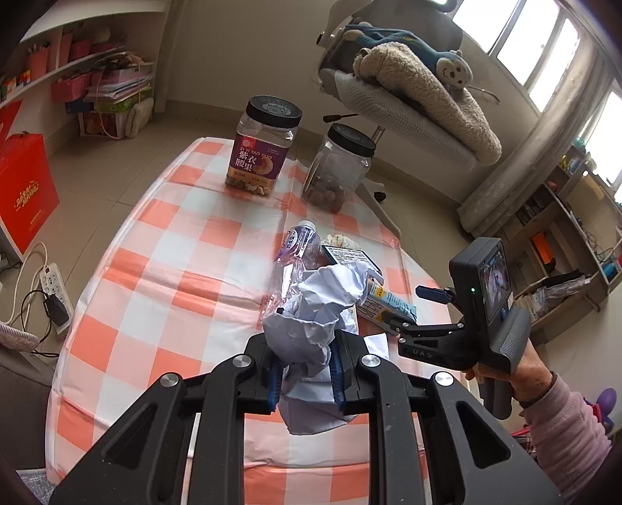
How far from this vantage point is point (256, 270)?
1.111ft

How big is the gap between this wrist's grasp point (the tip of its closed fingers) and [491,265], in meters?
0.17

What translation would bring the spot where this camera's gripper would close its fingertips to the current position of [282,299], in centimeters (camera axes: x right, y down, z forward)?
(-2.9, 1.5, 15.3)

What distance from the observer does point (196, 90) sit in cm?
93.5

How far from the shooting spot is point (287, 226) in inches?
16.12

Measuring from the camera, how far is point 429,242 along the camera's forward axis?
110.6 centimetres

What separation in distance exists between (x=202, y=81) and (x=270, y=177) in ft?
3.35

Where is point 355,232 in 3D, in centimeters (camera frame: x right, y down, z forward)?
(9.7, -5.0, 47.0)

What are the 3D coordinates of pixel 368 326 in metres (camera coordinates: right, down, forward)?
(0.095, 0.105, 0.346)

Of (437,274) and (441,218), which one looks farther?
(441,218)

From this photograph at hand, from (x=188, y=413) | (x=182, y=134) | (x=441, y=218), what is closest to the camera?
(x=188, y=413)

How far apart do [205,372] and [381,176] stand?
4.601 feet

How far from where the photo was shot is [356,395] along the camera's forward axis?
67 millimetres

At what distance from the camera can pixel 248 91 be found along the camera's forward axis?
98.4 cm

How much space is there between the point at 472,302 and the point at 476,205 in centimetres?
148.0

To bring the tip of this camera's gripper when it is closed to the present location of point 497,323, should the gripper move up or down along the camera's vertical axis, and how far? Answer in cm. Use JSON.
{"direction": "down", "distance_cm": 2.3}

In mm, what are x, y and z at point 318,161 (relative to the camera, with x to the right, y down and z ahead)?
(23, -174, 410)

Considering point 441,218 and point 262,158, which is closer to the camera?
point 262,158

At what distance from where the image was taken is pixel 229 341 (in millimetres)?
265

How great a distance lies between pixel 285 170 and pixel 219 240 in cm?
25.6

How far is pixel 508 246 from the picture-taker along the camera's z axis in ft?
4.10

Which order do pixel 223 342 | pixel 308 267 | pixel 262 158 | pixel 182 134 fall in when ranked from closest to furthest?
pixel 223 342 < pixel 308 267 < pixel 262 158 < pixel 182 134

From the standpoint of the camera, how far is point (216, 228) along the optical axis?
1.171 ft

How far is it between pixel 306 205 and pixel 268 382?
0.42 meters

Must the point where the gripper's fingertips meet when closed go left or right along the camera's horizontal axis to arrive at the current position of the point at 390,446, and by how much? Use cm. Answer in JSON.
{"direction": "right", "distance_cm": 2.1}

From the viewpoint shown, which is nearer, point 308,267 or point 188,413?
point 188,413

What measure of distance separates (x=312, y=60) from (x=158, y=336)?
1230 mm
